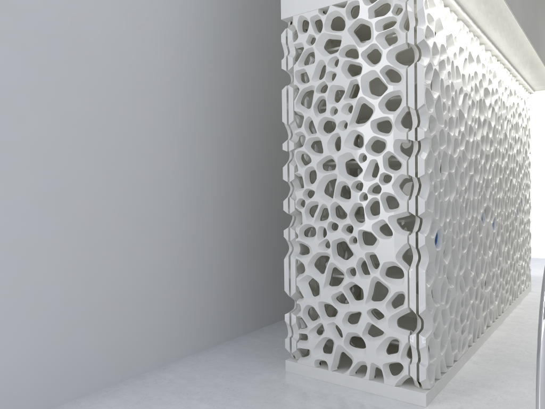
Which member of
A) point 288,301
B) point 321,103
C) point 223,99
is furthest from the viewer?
point 288,301

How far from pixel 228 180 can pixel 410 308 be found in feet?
7.82

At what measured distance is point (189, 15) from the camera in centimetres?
464

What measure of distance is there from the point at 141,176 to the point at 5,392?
192cm

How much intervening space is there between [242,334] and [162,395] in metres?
1.66

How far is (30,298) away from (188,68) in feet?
8.29

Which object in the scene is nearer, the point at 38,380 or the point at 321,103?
the point at 38,380

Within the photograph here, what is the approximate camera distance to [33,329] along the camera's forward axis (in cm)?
341

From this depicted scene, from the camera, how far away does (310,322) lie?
407 cm

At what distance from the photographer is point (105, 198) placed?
389 cm

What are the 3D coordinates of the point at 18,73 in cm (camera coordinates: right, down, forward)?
(-179, -92, 333)

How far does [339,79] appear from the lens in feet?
12.5

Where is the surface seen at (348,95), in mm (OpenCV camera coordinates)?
(618, -881, 3818)

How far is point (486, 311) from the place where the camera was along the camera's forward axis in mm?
5004

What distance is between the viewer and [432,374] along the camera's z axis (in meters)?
3.61

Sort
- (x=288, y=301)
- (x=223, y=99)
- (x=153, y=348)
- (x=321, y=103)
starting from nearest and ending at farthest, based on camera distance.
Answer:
(x=321, y=103), (x=153, y=348), (x=223, y=99), (x=288, y=301)

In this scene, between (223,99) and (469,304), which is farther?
(223,99)

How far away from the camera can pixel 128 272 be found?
4072mm

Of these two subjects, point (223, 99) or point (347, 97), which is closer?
point (347, 97)

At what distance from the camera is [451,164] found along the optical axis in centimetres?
406

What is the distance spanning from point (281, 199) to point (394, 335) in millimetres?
2671

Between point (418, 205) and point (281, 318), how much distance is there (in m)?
2.92

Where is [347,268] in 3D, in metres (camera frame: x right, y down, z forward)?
(0.60, 0.52, 3.82)
